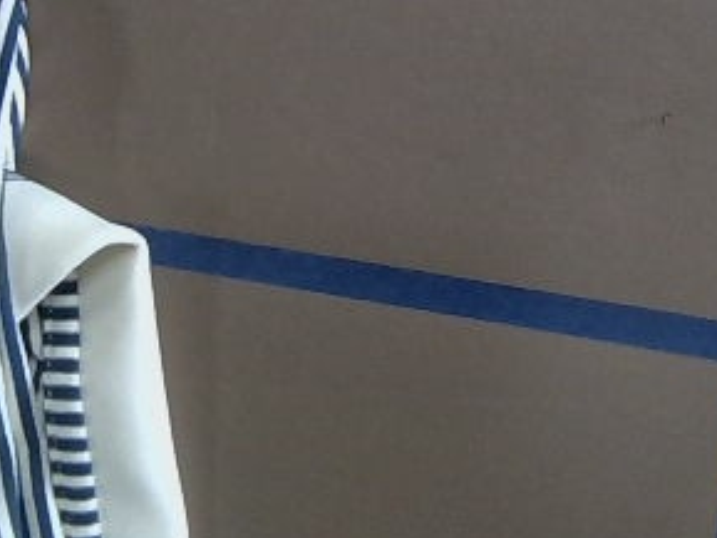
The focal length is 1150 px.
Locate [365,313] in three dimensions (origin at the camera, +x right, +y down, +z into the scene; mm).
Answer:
(2, 11, 292)

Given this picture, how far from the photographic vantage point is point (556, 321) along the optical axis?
28.8 centimetres

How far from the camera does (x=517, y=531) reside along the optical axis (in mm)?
295

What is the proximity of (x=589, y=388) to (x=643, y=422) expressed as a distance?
1.6 centimetres

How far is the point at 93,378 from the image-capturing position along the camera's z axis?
280 millimetres

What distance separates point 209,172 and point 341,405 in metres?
0.07

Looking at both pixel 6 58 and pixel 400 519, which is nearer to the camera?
pixel 6 58

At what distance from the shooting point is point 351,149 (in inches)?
11.35

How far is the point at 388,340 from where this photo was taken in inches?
11.52

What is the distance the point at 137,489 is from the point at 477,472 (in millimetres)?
84

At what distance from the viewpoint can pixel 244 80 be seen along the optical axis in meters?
0.29

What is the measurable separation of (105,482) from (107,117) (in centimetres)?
9.1

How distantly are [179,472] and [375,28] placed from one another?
4.90 inches

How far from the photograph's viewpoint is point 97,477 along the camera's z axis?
0.28m

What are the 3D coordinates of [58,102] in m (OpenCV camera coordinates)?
(-0.078, -0.043, 0.295)

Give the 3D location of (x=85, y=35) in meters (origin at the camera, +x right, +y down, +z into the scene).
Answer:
(-0.071, -0.060, 0.292)

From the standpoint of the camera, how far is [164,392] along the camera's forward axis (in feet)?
0.98

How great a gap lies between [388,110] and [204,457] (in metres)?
0.10

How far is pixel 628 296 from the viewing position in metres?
0.28
